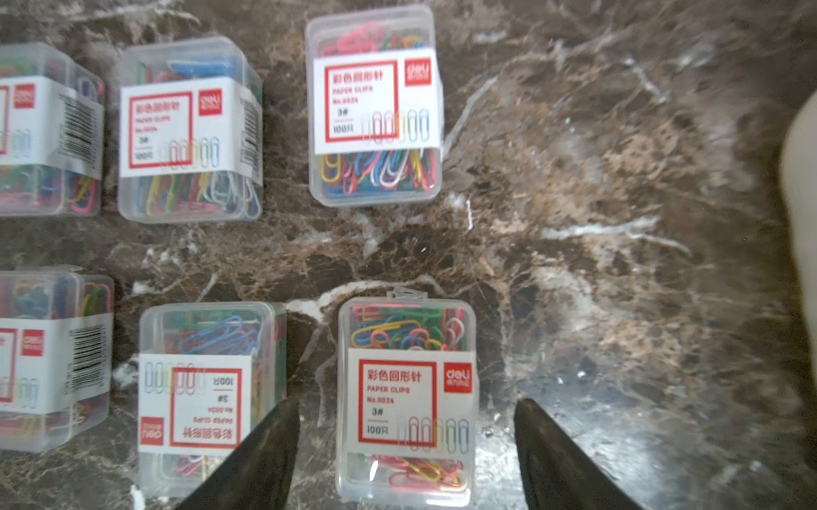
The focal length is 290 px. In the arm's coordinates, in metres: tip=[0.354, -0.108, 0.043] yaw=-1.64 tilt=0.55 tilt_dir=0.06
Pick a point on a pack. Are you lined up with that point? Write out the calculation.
Pack: pixel (407, 398)
Where the gripper would land: (407, 404)
Offset right in the picture ≈ 0.001 m
Offset up in the picture ≈ 0.001 m
Picture right, in the arm's axes = (cos(yaw), sin(yaw)) = (cos(-1.64), sin(-1.64)) = (-0.069, -0.998)
Picture up, in the arm's axes = (-sin(yaw), cos(yaw)) = (0.998, -0.069)
Move = offset right · picture right + offset up · picture up = 0.001 · (-0.069, -0.998) + 0.001 · (0.998, -0.069) = (0.001, -0.001) m
New position = tip + move = (0.354, -0.108) + (0.001, -0.001) = (0.355, -0.109) m
Length of the move = √(0.001² + (-0.001)²) = 0.001 m
Lined up (within 0.02 m)? 0.001 < 0.02, so yes
